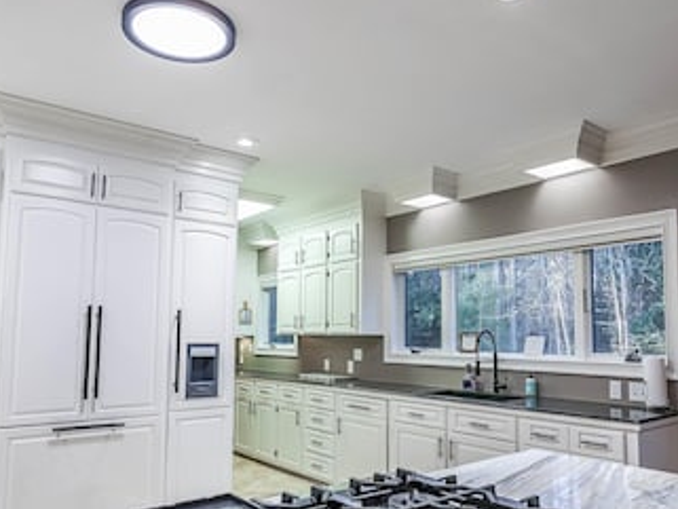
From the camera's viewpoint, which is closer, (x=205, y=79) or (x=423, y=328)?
(x=205, y=79)

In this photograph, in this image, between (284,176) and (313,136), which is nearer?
(313,136)

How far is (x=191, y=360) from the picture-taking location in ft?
11.8

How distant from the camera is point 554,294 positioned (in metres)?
3.95

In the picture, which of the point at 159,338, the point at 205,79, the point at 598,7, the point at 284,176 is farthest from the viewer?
the point at 284,176

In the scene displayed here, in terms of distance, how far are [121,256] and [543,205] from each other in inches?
109

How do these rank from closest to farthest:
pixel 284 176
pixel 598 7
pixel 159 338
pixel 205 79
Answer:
pixel 598 7 < pixel 205 79 < pixel 159 338 < pixel 284 176

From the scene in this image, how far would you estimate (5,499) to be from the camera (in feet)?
9.44

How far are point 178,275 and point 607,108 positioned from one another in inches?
106

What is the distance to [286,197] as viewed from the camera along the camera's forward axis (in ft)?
17.1

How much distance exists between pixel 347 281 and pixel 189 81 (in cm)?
254

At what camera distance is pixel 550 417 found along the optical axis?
311 cm

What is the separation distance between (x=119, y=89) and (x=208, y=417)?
2.01 m

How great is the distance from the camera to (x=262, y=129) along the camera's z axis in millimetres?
3539

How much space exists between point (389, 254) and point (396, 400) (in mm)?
1455

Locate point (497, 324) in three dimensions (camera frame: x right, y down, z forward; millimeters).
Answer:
(1208, 543, 4295)

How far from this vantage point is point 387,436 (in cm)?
408

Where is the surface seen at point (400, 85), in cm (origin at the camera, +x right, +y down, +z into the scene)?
(31, -84, 292)

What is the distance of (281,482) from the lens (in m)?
4.79

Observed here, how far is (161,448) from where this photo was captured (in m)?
3.39

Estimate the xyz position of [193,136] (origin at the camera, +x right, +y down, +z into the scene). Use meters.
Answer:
(-0.91, -0.73, 3.63)

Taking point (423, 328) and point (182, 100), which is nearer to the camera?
point (182, 100)

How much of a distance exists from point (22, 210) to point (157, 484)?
5.75ft
